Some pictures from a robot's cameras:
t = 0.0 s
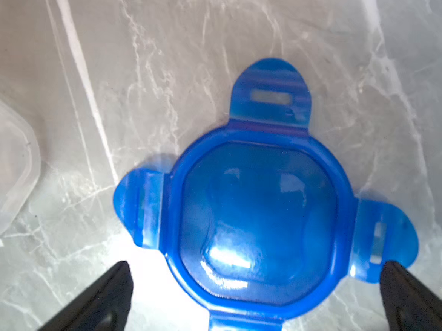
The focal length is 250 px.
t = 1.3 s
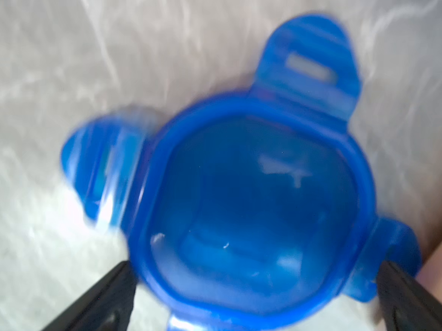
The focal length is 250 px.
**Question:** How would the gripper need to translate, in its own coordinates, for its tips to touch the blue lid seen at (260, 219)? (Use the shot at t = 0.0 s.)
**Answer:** right: 0.1 cm / up: 0.4 cm / forward: 2.2 cm

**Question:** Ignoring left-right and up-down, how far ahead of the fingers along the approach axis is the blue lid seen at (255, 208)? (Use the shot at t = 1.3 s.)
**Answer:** 0.6 cm

